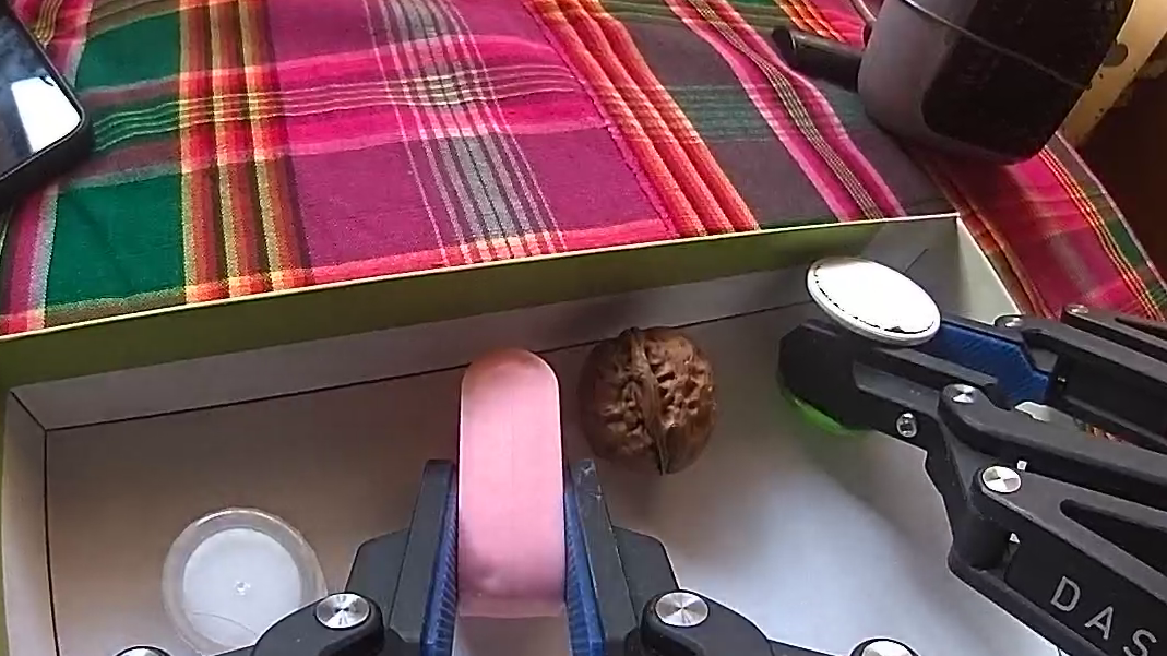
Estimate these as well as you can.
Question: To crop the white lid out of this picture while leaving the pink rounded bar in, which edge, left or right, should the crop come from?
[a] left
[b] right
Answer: b

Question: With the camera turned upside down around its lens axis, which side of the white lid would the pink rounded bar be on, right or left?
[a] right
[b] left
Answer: a

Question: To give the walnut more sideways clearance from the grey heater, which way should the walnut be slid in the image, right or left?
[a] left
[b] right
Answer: a

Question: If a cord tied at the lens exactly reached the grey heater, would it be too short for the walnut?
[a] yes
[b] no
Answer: b

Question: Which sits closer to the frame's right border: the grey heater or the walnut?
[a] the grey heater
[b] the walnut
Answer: a

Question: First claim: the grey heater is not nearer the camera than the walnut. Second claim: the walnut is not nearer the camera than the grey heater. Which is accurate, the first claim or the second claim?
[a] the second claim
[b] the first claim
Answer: b

